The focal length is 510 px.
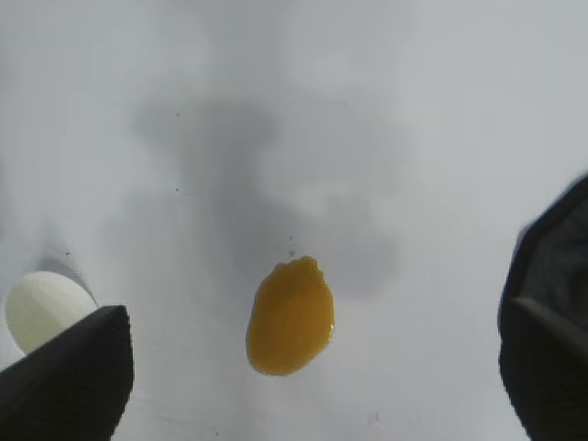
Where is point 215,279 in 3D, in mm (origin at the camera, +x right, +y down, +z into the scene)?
(-54, 40, 351)

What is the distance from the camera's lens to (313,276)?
321 mm

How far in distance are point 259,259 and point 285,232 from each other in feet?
0.083

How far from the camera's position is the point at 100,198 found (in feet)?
1.283

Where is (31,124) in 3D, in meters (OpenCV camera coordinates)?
(-0.208, -0.077, 0.413)

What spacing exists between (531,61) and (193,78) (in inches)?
8.86

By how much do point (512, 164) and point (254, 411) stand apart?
0.712ft

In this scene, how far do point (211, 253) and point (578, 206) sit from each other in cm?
22.6

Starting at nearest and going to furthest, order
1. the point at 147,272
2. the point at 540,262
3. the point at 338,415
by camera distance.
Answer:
the point at 540,262 → the point at 338,415 → the point at 147,272

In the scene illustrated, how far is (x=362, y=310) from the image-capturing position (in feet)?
1.024

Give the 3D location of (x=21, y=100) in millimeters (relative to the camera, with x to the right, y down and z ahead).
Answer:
(-217, -96, 416)

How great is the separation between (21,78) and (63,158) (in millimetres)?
78

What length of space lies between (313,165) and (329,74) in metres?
0.061

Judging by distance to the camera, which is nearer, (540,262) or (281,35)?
(540,262)

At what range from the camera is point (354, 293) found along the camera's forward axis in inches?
12.41

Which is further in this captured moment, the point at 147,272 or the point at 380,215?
the point at 147,272

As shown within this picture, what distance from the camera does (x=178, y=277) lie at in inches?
14.21

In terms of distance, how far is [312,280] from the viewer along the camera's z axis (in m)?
0.319

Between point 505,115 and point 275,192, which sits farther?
point 275,192

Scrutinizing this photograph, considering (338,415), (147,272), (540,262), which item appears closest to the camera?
(540,262)

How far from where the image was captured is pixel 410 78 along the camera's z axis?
315mm

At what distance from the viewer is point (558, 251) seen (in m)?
0.266

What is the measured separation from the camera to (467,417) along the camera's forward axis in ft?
0.932
